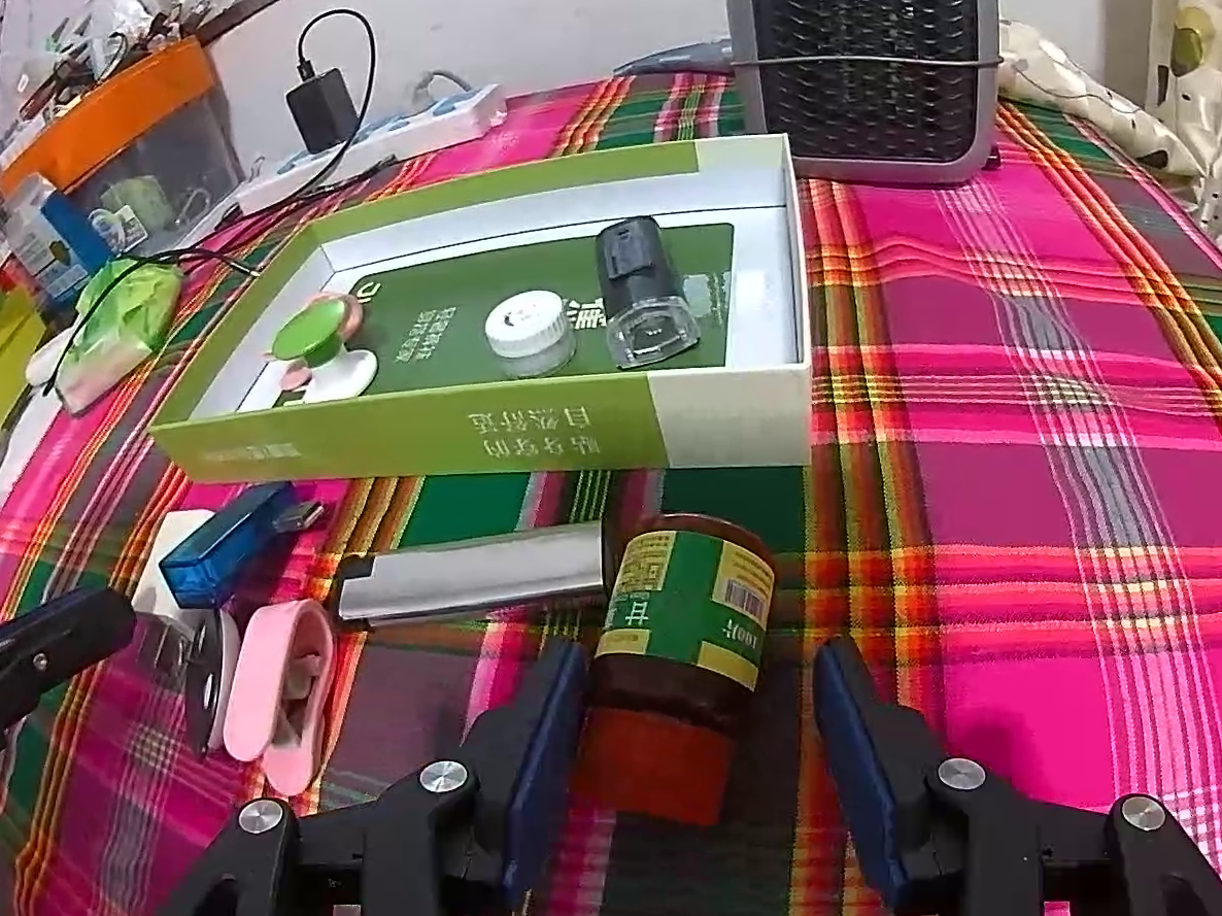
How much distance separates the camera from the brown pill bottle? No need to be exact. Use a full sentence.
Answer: From the lens, the brown pill bottle is about 11 cm away.
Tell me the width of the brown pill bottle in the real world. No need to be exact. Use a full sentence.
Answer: The span of the brown pill bottle from edge to edge is 3 cm.
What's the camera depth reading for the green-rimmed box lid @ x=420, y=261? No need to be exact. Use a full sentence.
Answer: From the lens, the green-rimmed box lid @ x=420, y=261 is about 27 cm away.
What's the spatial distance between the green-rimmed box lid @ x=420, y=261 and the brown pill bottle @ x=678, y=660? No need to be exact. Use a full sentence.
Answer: The green-rimmed box lid @ x=420, y=261 and the brown pill bottle @ x=678, y=660 sit about 25 cm from each other.
